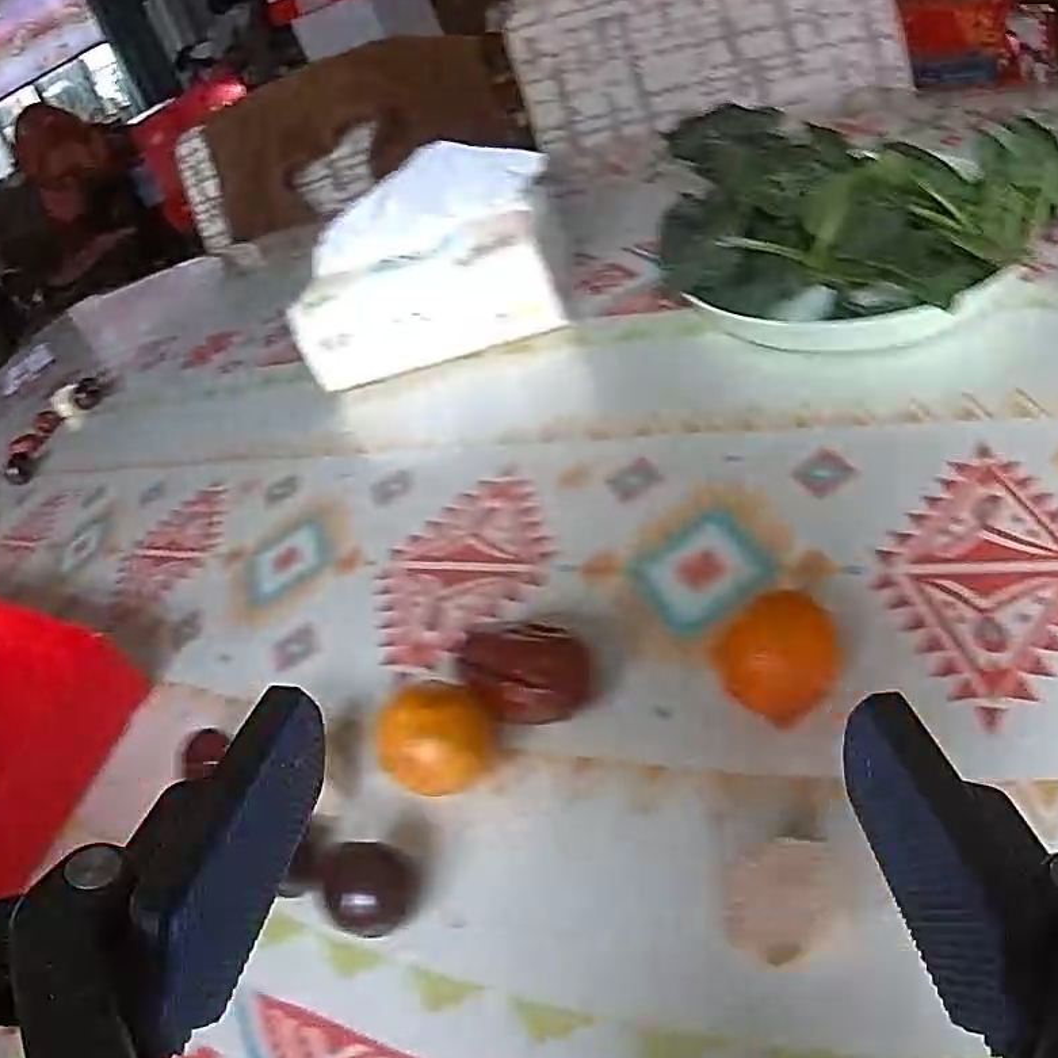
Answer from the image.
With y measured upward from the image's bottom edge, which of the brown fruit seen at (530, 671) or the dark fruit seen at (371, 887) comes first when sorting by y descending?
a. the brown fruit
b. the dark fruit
a
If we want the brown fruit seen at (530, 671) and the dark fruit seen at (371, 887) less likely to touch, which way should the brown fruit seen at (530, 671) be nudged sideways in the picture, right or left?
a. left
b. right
b
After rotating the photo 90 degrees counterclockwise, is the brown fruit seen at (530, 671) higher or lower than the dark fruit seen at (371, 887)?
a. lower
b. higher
b
